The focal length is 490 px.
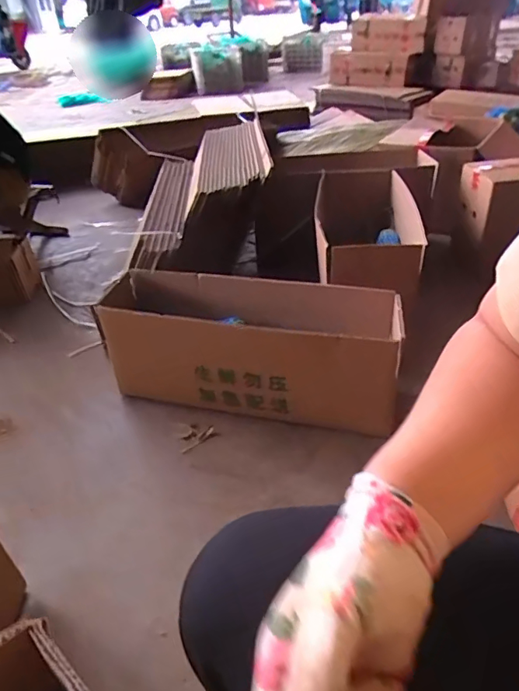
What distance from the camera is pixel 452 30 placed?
2395mm

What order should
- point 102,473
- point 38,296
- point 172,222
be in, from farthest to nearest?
point 38,296
point 172,222
point 102,473

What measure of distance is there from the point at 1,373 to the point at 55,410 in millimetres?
176

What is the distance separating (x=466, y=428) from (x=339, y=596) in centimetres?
13.7

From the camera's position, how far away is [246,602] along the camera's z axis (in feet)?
1.118

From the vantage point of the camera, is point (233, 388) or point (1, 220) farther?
point (1, 220)

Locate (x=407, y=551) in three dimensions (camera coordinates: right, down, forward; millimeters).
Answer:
(74, 104, 248)

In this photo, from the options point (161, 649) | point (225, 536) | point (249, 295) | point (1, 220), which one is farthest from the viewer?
point (1, 220)

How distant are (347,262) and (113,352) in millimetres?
458

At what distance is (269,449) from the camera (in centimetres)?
85.0

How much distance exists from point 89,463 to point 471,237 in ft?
3.681

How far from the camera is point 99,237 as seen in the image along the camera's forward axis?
157.8 cm

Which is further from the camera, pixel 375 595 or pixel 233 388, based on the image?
pixel 233 388

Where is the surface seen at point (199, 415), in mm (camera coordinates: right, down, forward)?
(-113, 132, 926)

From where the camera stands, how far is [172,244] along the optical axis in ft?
3.264

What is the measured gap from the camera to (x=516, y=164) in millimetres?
1152

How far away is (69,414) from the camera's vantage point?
956mm

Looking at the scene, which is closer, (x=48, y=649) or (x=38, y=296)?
(x=48, y=649)

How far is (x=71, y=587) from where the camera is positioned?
66.9cm

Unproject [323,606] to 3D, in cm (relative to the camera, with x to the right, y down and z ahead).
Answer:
(2.8, 11.3, 21.3)

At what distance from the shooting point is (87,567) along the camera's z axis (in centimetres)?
69.6

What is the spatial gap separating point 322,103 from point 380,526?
2.650 meters

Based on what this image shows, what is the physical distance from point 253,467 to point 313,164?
826mm
